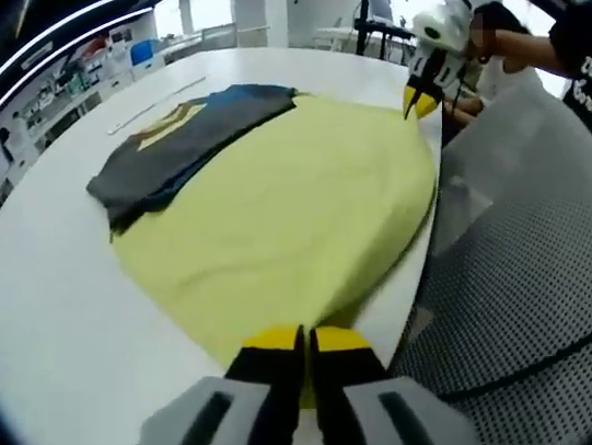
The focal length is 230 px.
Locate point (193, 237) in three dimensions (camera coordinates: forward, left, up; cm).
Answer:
(18.2, 8.7, -1.2)

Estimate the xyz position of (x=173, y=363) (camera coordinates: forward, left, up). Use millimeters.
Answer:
(119, 85, -95)

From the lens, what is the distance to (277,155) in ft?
0.80

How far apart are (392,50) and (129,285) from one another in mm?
2224

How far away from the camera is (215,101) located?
35.5cm

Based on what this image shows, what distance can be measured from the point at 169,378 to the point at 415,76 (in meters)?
0.44

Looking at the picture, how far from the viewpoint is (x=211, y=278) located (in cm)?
15.4

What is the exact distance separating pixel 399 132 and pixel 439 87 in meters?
0.10

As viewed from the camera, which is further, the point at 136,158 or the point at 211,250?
the point at 136,158

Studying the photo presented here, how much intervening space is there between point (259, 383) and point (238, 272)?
0.10 metres

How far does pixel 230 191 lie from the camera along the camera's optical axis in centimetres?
21.2

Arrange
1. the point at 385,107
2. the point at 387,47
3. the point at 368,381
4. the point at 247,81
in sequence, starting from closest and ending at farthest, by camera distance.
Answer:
the point at 368,381, the point at 385,107, the point at 247,81, the point at 387,47

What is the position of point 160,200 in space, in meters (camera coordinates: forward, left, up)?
(0.209, 0.141, 0.024)

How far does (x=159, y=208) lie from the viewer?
20.6cm

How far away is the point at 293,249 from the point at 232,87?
1.265 feet

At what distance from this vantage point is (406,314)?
0.14m

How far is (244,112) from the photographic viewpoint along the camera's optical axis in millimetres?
310

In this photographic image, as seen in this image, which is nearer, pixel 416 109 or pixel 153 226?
pixel 153 226

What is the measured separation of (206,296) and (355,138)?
0.23 m

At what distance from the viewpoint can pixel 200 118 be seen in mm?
313

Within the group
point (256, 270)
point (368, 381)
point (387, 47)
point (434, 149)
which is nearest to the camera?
point (368, 381)

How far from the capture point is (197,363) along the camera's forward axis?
121 mm
